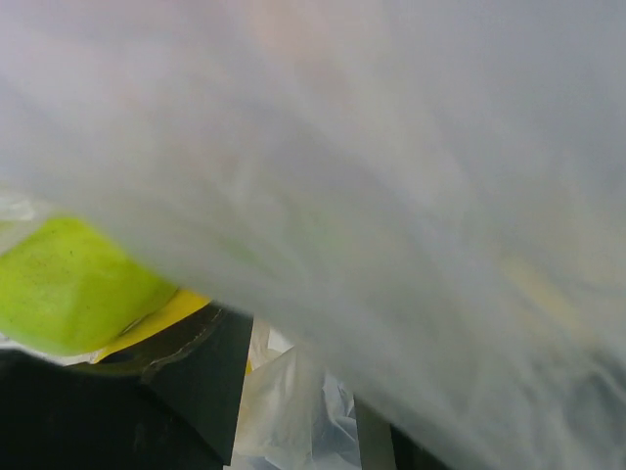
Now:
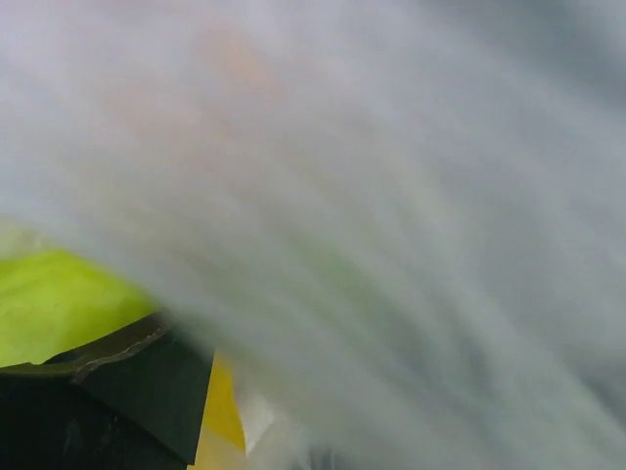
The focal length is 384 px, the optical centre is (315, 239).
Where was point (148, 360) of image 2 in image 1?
on the gripper
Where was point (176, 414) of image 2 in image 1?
on the gripper
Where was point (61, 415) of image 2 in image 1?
on the gripper
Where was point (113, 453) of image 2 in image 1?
on the gripper
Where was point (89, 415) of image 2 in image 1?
on the gripper
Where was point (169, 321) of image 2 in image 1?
on the gripper
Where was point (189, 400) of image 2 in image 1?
on the gripper
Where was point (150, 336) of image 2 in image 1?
on the gripper
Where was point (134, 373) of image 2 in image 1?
on the gripper
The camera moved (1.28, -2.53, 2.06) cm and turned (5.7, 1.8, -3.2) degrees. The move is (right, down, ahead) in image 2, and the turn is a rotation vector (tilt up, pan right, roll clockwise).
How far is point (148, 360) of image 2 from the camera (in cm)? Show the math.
Same point in image 1: it moves with the camera, so can't triangulate
Estimated depth ≈ 8.2 cm
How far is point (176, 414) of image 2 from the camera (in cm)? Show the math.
Same point in image 1: it moves with the camera, so can't triangulate
Estimated depth ≈ 9.9 cm
